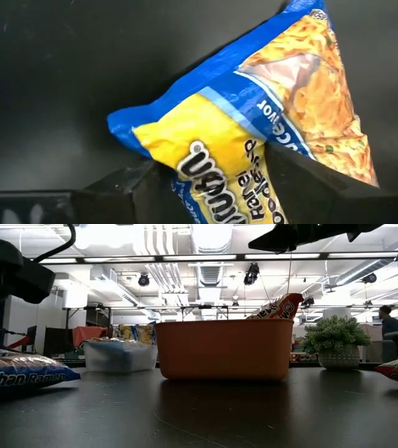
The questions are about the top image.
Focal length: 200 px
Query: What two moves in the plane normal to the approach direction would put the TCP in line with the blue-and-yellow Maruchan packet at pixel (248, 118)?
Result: Right by 9 millimetres, up by 27 millimetres
